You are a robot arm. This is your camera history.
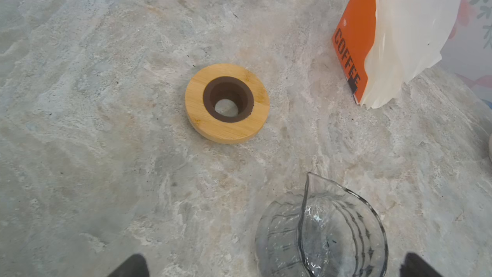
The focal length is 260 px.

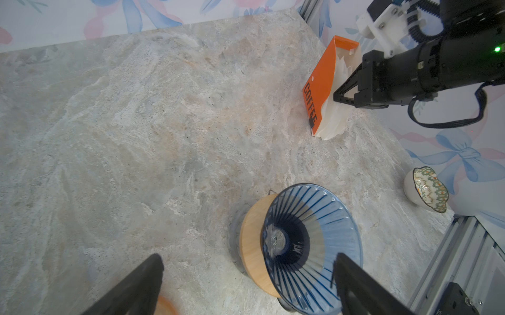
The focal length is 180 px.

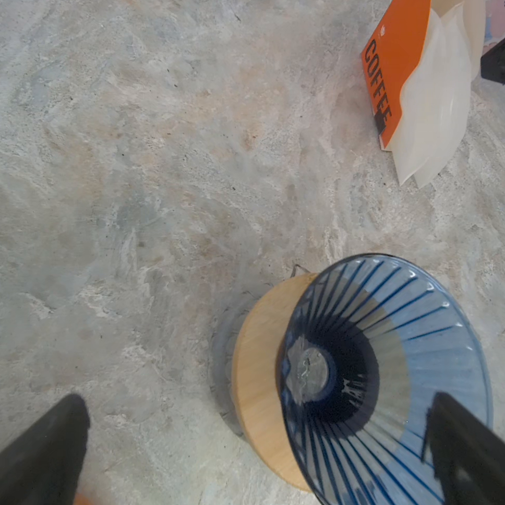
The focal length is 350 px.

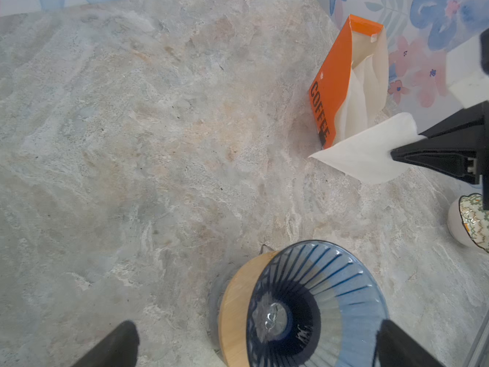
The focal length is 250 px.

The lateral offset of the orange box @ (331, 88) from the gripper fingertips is 11 centimetres to the right.
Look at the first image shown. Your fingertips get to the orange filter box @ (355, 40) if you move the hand 12 centimetres to the right, 1 centimetre up and 33 centimetres forward.
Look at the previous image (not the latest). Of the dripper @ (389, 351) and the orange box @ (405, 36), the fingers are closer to the dripper.
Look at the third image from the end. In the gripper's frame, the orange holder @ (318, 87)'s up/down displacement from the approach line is 5 centimetres up.
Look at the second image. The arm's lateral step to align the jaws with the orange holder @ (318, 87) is 16 centimetres to the right.
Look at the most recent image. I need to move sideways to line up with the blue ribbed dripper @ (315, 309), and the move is 5 centimetres to the right.
